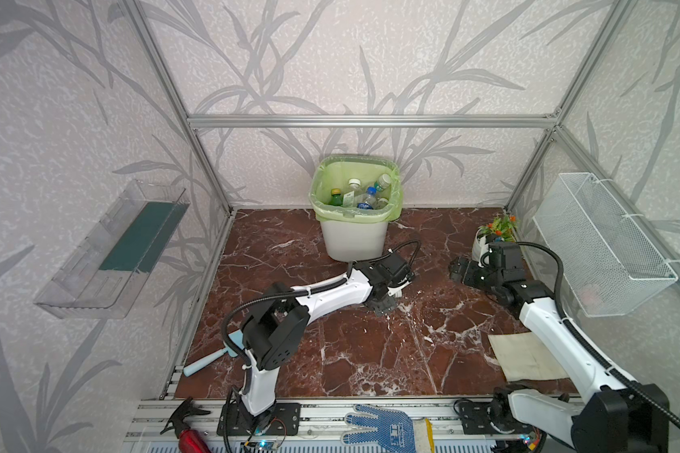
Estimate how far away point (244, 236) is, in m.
1.148
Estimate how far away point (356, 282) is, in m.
0.609
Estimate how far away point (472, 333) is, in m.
0.902
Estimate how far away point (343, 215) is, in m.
0.815
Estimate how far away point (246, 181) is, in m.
1.183
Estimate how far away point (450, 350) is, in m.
0.869
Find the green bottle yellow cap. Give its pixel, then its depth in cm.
(337, 200), 103.2 cm
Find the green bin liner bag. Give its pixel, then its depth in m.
(330, 172), 0.968 m
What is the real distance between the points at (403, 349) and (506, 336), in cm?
31.4
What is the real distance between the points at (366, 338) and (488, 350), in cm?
35.7
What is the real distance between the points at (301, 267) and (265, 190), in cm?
38.6
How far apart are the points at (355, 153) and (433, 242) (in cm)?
44.5
